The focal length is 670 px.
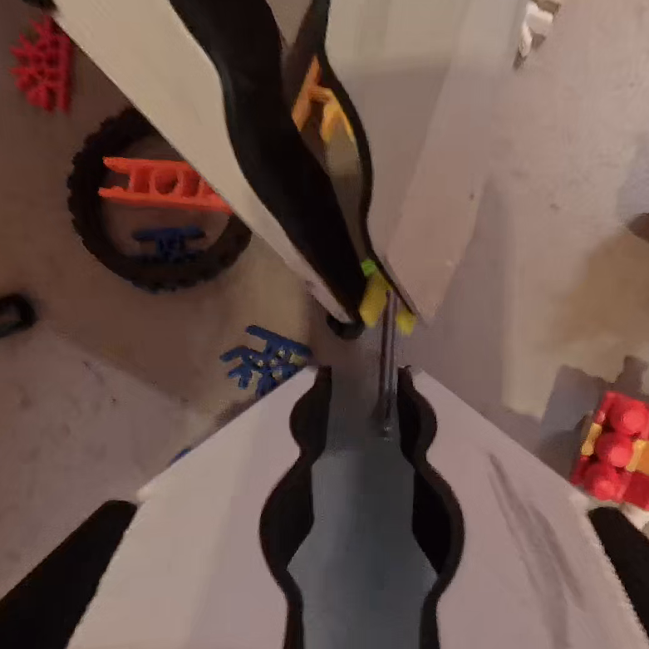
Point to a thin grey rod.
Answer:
(385, 375)

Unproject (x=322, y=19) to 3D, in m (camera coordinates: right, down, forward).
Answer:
(0.000, -0.035, 0.088)

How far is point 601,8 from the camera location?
0.557 feet

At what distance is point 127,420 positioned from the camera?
0.572 ft

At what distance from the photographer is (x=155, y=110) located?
0.107m

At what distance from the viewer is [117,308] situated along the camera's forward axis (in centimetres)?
17.9

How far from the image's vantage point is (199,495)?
9.5cm

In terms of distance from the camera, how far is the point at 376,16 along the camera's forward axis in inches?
3.30

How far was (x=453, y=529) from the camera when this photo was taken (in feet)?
0.305

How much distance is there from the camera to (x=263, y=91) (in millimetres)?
108
